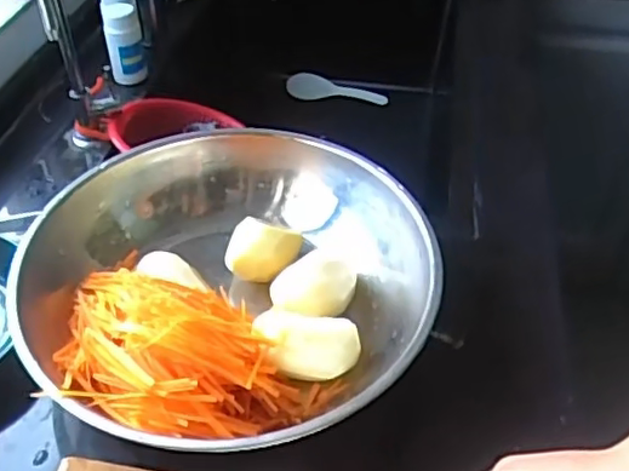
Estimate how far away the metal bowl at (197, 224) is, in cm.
54.7
